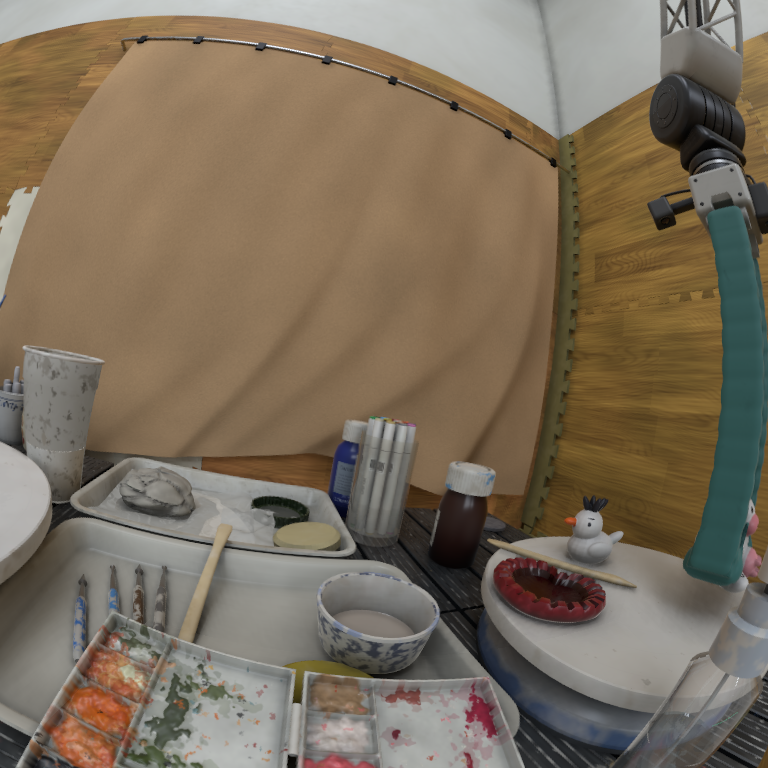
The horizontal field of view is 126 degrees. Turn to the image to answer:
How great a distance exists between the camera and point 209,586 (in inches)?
7.66

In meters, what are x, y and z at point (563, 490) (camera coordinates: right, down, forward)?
(0.397, 0.236, 0.675)

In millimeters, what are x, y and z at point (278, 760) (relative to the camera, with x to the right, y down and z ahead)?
(-40, 141, 70)

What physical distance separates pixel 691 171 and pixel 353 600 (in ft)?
1.562

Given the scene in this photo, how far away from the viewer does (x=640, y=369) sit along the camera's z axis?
0.546 meters

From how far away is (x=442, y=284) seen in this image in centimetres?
63.0

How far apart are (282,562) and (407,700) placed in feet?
0.550

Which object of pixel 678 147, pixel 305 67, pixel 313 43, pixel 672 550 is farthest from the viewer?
pixel 313 43

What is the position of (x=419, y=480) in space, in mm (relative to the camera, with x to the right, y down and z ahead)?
(63, 172, 604)

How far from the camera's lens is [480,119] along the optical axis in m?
0.658

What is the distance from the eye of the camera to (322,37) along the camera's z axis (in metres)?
0.558

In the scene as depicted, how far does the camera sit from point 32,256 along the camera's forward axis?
1.204ft

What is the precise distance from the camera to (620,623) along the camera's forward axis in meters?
0.148

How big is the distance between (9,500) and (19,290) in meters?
0.533

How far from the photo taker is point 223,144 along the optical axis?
0.486m

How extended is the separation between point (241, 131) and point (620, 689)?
83.0cm

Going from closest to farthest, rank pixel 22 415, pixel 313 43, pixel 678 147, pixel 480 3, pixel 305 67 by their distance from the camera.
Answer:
pixel 678 147 → pixel 22 415 → pixel 305 67 → pixel 313 43 → pixel 480 3

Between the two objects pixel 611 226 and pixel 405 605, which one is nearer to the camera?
pixel 405 605

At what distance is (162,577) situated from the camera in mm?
195

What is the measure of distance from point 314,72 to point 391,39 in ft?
1.142

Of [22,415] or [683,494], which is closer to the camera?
[22,415]

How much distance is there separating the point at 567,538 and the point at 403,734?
0.956 feet

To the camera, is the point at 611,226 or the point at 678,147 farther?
the point at 611,226
